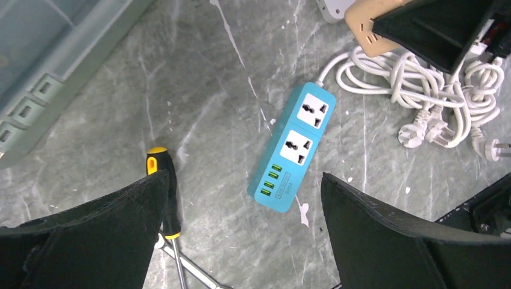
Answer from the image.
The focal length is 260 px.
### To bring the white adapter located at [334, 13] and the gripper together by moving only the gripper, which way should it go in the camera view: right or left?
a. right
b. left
a

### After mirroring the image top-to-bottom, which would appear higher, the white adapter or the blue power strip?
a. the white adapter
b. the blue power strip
b

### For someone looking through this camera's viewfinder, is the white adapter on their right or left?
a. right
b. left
a

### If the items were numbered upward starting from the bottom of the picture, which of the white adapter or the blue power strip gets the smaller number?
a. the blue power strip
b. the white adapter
a

